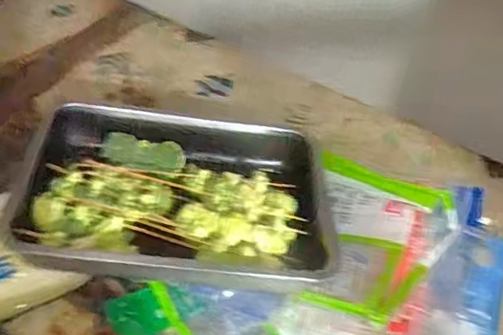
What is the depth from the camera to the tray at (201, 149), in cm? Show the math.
Edges: (5, 204), (337, 240)
Actual size across the view: about 45.1 cm
Size in the image = sqrt((337 - 5)^2 + (240 - 204)^2) = 334 px
Focal length: about 530 px
Depth = focal length * actual size / size in the image = 530 * 45.1 / 334 = 71.6 cm
